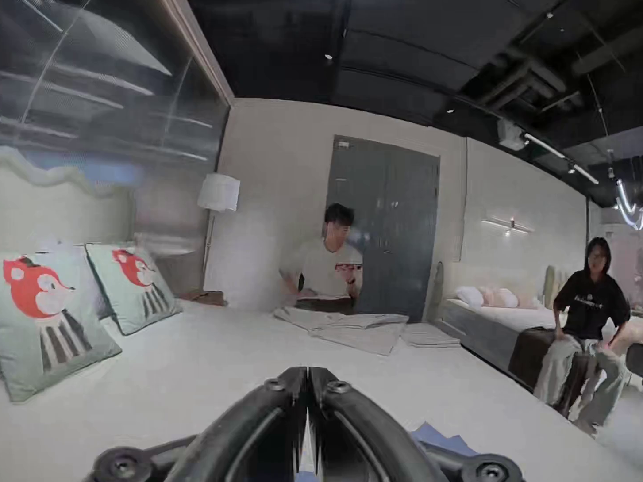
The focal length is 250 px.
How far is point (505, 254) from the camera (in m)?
3.04
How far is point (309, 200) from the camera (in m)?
2.89
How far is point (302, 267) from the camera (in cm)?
178.9
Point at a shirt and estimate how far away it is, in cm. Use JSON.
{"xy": [311, 261], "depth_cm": 176.2}
